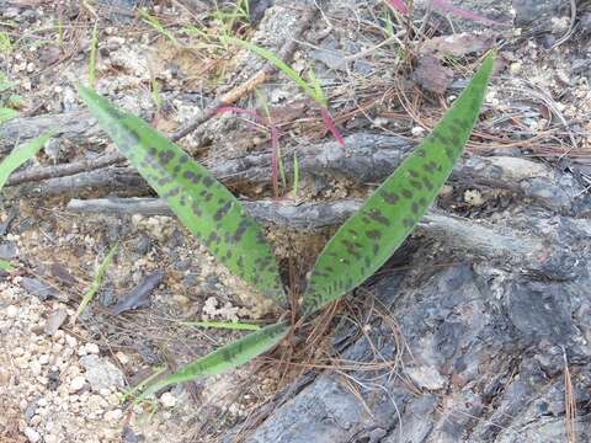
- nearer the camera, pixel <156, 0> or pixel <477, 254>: pixel <477, 254>
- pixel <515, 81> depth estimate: 77.2 cm
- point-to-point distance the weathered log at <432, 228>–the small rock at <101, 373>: 25.7 cm
